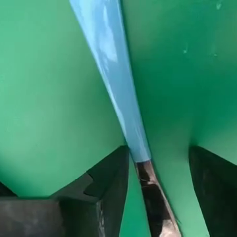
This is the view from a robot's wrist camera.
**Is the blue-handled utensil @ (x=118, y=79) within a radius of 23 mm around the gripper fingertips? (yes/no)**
No

